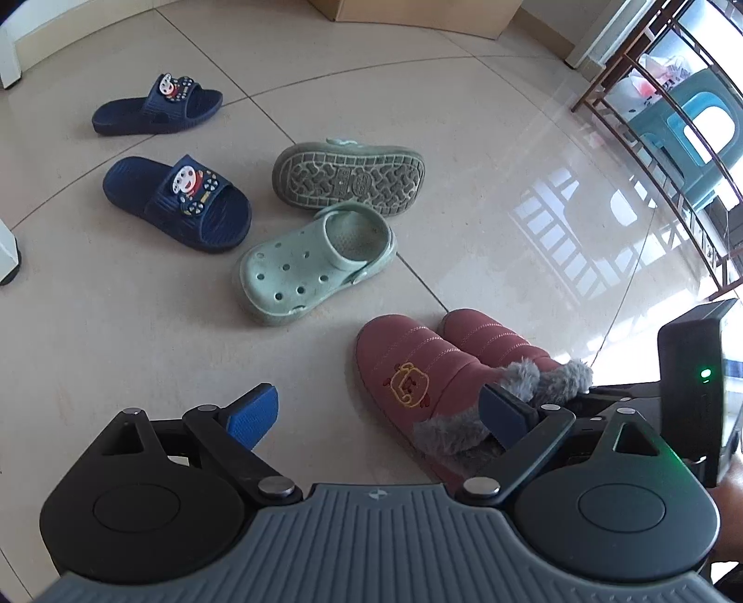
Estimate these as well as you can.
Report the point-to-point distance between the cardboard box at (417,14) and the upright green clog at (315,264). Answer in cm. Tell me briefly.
Best guess: 82.5 cm.
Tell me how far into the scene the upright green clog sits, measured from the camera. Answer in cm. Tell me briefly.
Roughly 28.5 cm.
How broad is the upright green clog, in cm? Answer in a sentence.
That'd be about 6.8 cm.
